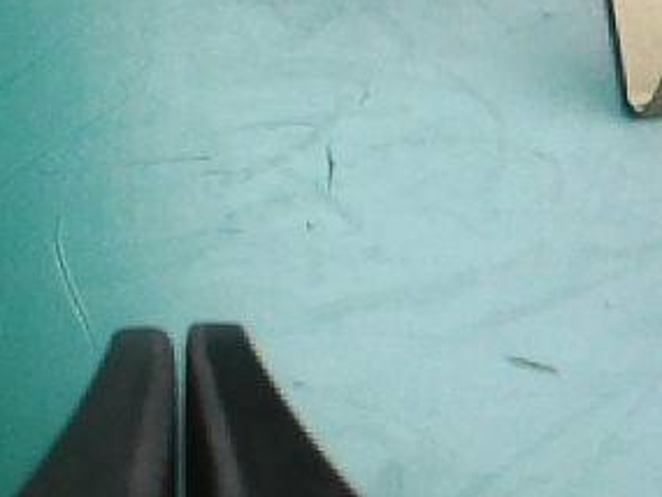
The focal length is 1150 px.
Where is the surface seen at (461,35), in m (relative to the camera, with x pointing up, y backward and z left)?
(0.043, -0.233, -0.026)

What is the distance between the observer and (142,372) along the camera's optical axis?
0.341 feet

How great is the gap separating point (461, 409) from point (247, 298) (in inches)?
1.72

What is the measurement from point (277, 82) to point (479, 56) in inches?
1.62

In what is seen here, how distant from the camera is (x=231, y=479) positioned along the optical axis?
0.290ft

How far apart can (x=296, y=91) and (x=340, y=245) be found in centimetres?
3.1

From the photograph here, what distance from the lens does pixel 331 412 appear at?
0.711ft

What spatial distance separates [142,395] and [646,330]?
150 mm

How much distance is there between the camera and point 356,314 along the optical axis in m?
0.220

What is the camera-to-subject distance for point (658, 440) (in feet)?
0.748

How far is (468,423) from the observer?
0.221 metres

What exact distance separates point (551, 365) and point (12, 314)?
3.94 inches

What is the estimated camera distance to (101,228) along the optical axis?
213 millimetres

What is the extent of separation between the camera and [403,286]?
0.730 feet

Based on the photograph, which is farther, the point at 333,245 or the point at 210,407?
the point at 333,245

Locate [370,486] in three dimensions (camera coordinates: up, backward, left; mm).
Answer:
(-42, -216, -6)

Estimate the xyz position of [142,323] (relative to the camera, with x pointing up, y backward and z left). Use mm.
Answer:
(-14, -212, 35)

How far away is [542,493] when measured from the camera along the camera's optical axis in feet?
0.729

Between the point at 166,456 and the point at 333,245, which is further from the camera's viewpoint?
the point at 333,245

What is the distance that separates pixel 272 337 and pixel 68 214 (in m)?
0.044
